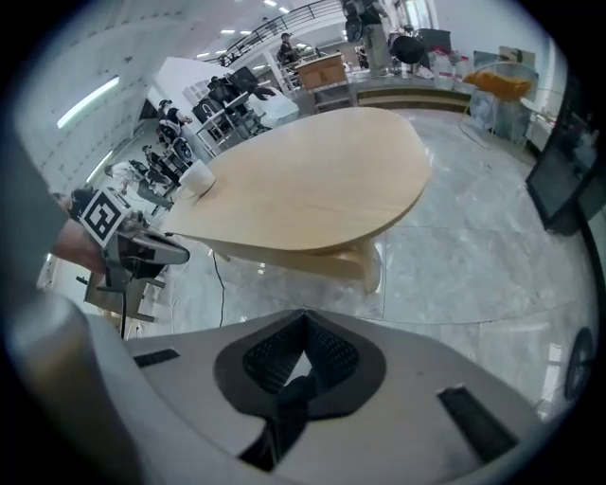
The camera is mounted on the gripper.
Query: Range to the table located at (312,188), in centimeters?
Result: 21.5
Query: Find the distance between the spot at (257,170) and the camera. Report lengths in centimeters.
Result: 32.9
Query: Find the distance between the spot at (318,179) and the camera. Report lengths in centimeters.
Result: 22.1
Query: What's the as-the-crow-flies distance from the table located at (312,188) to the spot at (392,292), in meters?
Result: 0.526
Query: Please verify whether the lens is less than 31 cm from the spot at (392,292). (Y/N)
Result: N.
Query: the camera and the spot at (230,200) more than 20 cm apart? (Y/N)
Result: Y.
